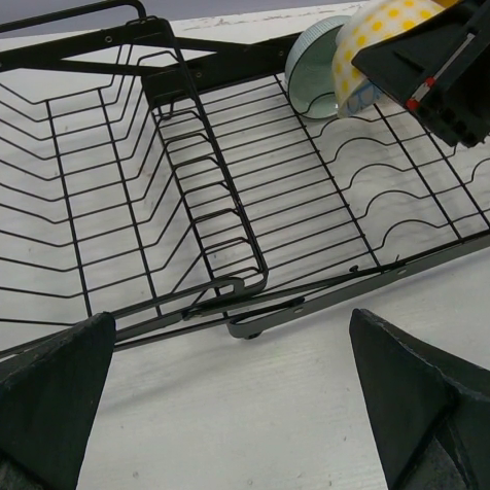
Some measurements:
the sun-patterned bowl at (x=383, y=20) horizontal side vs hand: right
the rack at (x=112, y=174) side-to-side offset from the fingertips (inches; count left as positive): +5.7
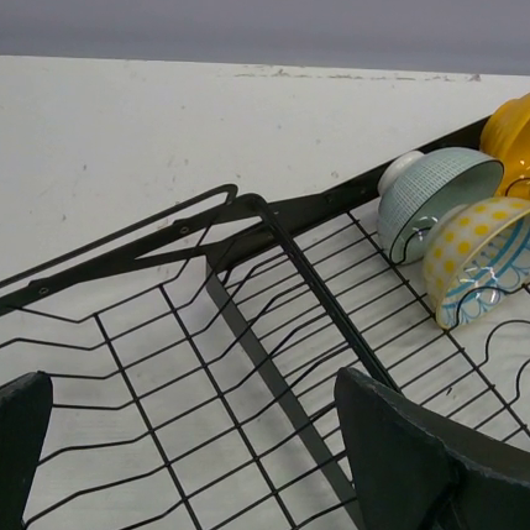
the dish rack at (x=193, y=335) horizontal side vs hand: left
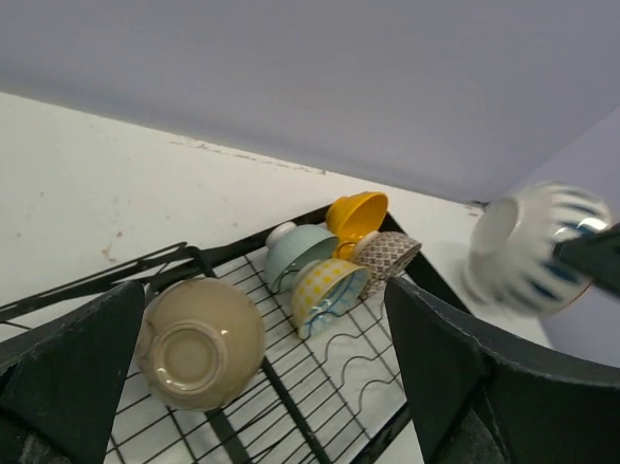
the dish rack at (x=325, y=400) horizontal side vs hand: right
